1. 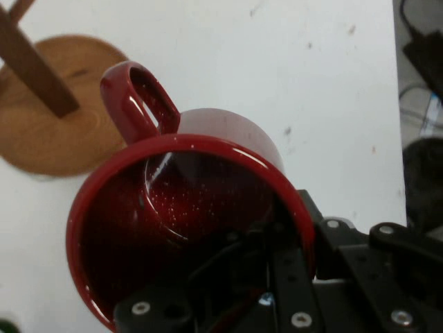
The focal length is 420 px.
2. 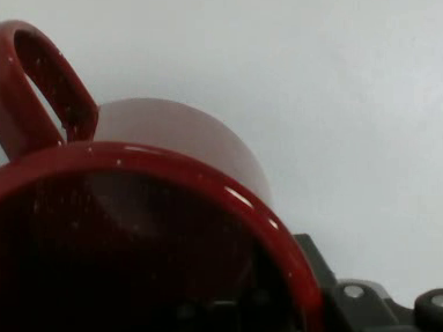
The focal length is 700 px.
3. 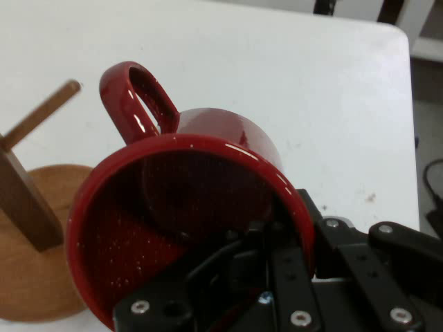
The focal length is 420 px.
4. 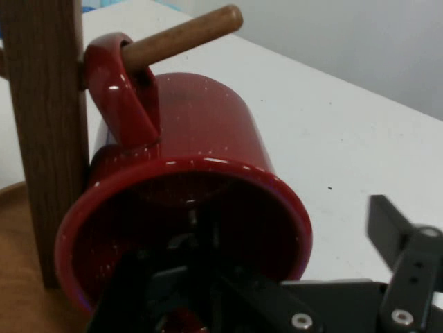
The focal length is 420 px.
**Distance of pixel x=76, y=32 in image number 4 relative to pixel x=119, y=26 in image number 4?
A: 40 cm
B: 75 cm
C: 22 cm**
A

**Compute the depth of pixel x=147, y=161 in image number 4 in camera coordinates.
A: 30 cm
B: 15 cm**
B

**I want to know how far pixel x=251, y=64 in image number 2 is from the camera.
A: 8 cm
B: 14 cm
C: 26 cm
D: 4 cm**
C

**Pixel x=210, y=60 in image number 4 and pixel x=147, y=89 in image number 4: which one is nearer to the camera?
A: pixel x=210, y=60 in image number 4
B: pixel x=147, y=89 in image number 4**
B

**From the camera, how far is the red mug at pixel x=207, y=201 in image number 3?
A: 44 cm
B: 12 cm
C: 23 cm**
C

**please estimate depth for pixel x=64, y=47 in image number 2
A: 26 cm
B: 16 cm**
A

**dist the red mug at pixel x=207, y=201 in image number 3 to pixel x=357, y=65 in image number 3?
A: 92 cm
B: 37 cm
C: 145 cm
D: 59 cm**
B

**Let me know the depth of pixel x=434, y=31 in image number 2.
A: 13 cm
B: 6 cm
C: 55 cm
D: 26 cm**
D

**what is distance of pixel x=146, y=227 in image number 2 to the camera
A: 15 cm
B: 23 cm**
B

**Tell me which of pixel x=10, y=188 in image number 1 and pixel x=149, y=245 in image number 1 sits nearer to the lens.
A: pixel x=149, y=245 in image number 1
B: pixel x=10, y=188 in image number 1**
A

